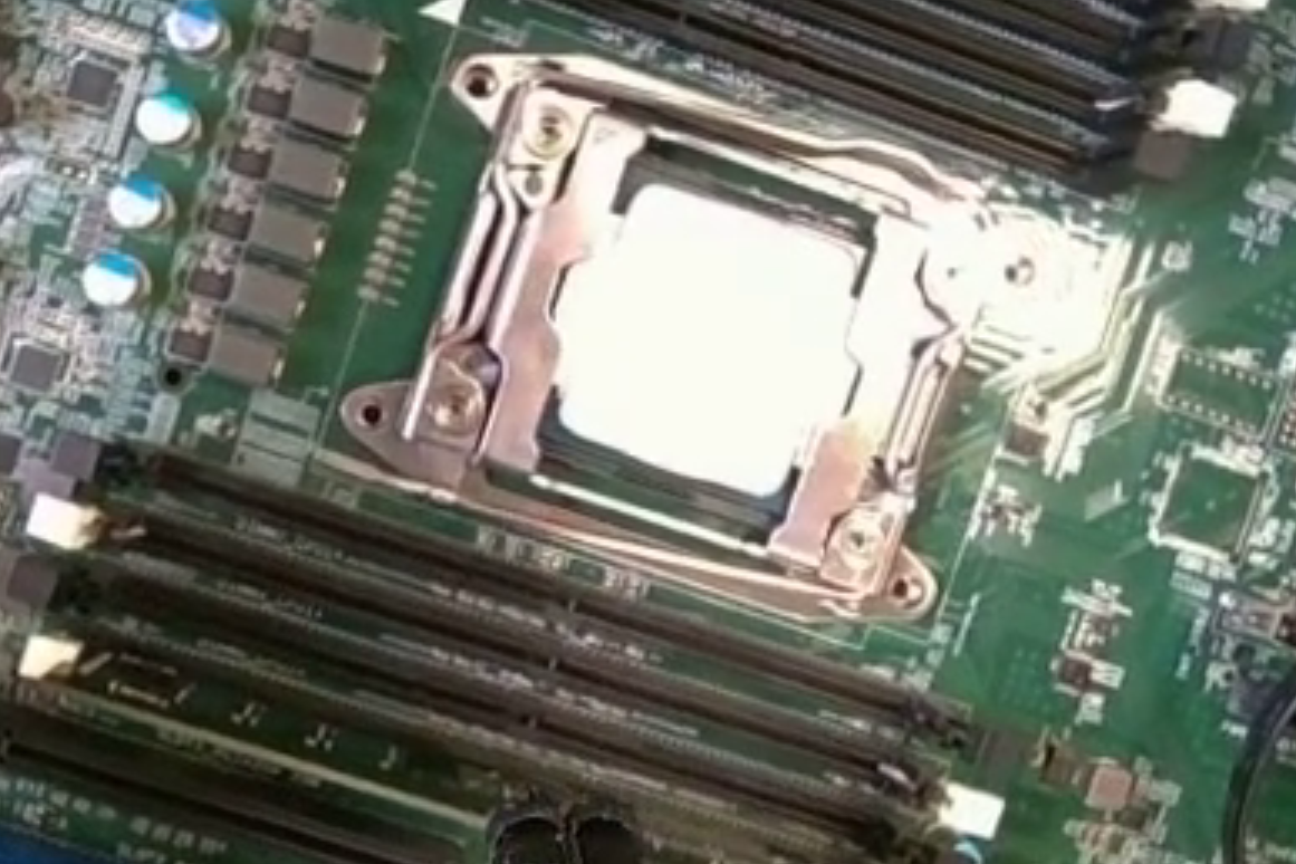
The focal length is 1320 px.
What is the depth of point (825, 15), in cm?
21.0
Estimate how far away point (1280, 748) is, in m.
0.223
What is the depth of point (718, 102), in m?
0.212
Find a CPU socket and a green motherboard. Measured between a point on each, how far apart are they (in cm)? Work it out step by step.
CPU socket: at (694, 339), depth ≈ 20.9 cm
Green motherboard: at (1187, 457), depth ≈ 22.0 cm
Difference across the image ≈ 8.7 cm
Depth difference = 22.0 - 20.9 = 1.1 cm
Distance = √(difference across the image² + depth difference²) = √(8.7² + 1.1²) = 8.8 cm
